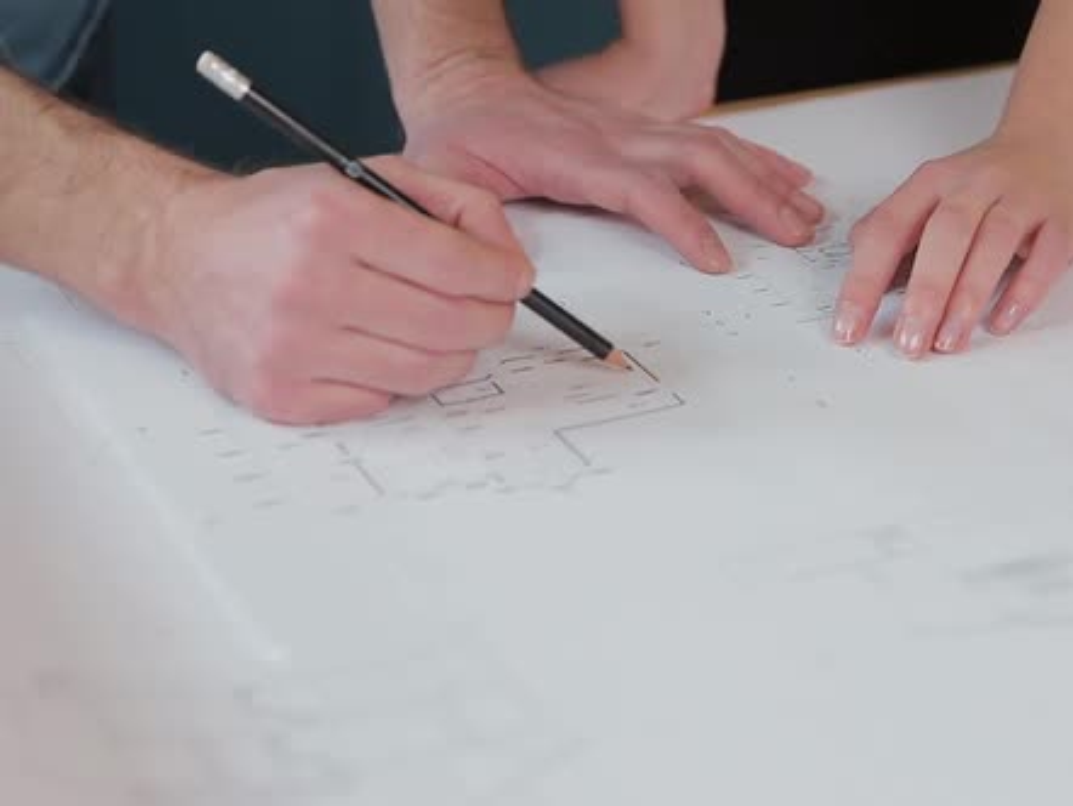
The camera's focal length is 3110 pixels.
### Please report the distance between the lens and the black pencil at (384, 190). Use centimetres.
100.2 centimetres

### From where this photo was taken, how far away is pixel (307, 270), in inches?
38.6 inches

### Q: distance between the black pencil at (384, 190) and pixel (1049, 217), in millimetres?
259 millimetres

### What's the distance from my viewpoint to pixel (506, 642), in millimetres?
896 millimetres

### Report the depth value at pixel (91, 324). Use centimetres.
106.3 centimetres

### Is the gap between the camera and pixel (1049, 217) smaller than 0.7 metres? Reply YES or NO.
NO

